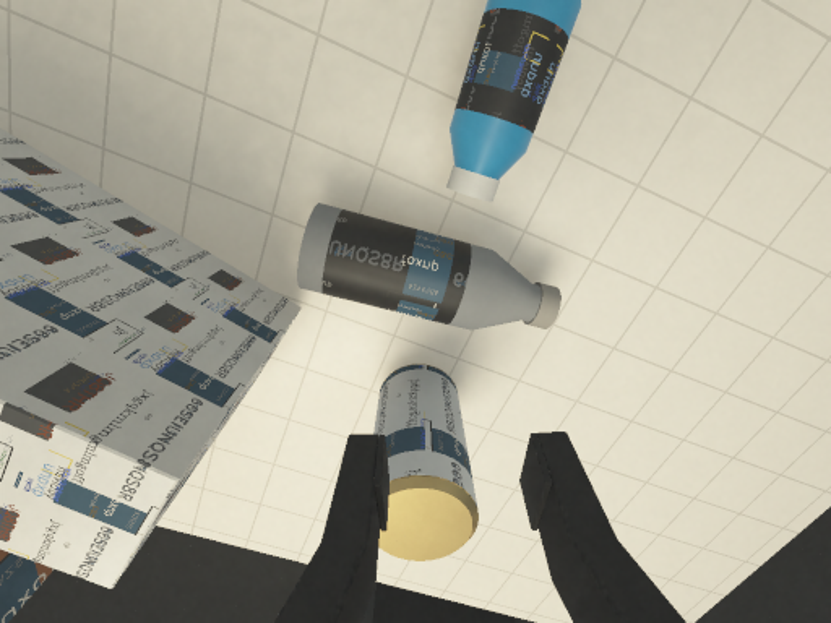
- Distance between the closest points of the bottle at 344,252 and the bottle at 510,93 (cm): 3
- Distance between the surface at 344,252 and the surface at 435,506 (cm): 15
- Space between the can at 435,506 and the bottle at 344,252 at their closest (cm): 5
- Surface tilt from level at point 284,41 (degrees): 0
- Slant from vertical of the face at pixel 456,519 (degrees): 90
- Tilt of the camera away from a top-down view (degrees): 23
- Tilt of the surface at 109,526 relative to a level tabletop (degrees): 0
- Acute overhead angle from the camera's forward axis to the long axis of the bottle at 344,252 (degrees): 75
